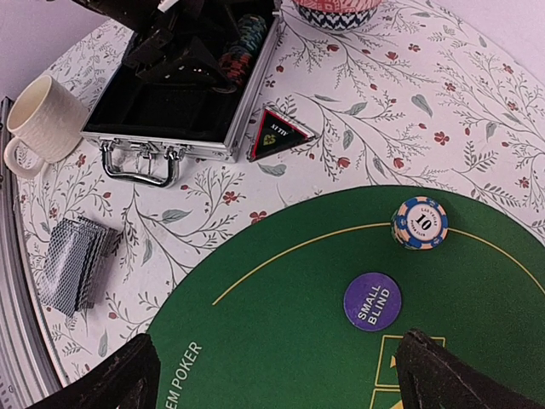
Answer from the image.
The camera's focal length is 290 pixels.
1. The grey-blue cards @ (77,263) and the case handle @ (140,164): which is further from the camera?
case handle
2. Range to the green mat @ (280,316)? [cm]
22.0
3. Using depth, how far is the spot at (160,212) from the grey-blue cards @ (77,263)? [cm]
10.3
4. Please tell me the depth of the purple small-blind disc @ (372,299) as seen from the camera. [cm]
21.1
